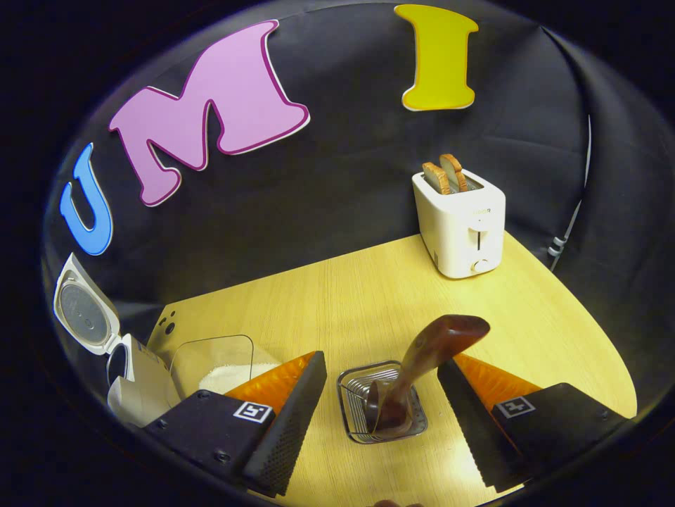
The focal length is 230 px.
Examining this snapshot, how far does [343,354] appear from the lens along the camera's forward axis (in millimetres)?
323

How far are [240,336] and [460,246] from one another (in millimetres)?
356

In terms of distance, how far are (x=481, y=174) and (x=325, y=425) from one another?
1.981ft

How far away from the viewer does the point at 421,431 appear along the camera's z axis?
0.14 meters

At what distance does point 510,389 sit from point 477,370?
1.07 inches

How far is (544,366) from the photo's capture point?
0.17 metres

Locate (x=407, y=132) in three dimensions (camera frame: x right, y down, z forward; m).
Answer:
(0.115, -0.247, 0.342)

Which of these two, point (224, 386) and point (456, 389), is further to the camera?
point (224, 386)

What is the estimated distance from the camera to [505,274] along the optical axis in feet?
1.07

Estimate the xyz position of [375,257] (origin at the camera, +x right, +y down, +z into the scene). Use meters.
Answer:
(0.082, 0.010, 0.497)

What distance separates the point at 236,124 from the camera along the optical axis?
266mm

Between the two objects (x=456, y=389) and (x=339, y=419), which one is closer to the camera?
(x=456, y=389)

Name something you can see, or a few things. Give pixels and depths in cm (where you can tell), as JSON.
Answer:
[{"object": "chopstick holder", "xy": [351, 405], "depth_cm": 18.4}, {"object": "rice cooker", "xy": [132, 387]}, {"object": "white toaster", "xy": [462, 222], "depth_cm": 28.7}, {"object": "worktop", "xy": [554, 331], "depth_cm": 19.9}, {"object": "wooden spoon", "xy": [425, 359]}]

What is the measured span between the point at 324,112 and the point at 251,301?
46.8 centimetres

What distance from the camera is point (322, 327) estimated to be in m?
0.38

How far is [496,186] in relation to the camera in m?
0.41

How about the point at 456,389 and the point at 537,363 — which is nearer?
the point at 456,389

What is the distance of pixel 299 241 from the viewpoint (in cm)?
49.1
